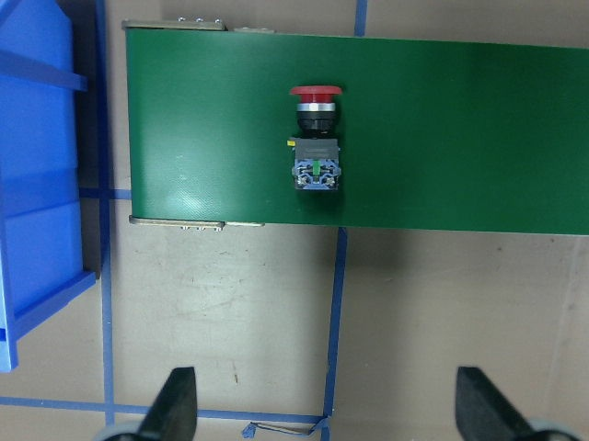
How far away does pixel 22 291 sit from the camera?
331 mm

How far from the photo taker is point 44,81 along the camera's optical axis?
13.05 inches

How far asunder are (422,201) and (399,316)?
0.489ft

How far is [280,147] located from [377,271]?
0.173 m

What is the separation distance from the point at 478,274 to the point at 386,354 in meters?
0.127

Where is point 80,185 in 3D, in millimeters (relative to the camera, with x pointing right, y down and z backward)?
(-214, -37, -421)

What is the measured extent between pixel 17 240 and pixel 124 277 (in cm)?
13.0

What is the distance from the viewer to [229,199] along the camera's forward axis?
0.353 meters

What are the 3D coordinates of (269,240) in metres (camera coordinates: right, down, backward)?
(-0.028, 0.018, -0.431)

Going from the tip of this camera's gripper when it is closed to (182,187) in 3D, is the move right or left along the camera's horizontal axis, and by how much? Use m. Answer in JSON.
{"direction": "left", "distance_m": 0.106}

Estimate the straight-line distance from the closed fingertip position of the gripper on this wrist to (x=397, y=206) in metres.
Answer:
0.217

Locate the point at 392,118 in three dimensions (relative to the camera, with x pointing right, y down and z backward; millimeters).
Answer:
(76, -83, -342)

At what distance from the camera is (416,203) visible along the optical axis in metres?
0.353

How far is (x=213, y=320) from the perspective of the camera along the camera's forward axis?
1.470ft

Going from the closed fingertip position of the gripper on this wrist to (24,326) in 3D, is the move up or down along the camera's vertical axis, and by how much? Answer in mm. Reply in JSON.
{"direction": "down", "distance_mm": 22}

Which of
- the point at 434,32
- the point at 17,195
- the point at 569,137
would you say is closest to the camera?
the point at 17,195

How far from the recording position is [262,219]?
1.165ft

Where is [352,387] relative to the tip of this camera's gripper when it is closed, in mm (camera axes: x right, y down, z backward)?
(48, 121, -301)

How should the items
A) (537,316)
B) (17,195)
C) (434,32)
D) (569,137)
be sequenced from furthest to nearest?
(537,316) → (434,32) → (569,137) → (17,195)

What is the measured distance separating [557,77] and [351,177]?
7.06 inches

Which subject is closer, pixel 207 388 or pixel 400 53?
pixel 400 53

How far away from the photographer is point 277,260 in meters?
0.436

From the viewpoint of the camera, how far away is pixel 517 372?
458mm

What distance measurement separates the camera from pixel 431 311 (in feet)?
1.460

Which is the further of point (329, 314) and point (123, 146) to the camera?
point (329, 314)

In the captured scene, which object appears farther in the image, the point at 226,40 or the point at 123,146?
the point at 123,146

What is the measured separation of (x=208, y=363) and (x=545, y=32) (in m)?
0.465
